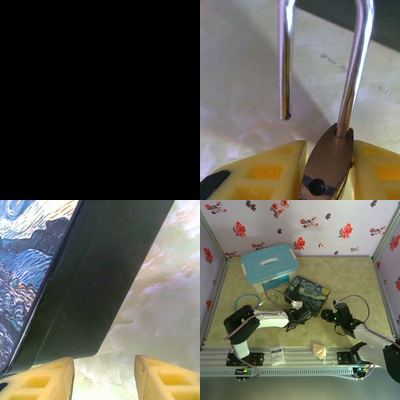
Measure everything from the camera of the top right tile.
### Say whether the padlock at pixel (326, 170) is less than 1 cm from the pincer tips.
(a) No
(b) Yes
(a) No

